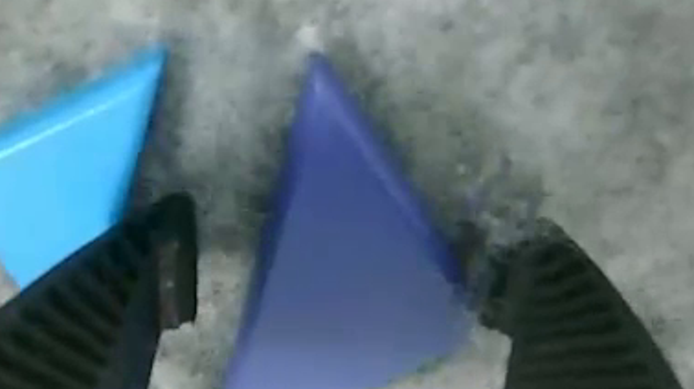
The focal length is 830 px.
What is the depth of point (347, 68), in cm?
10.8
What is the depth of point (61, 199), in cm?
10.7
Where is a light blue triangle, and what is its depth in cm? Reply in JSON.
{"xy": [59, 169], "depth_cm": 10.5}
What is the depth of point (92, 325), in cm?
9.7
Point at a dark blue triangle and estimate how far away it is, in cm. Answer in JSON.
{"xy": [342, 224], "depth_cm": 11.0}
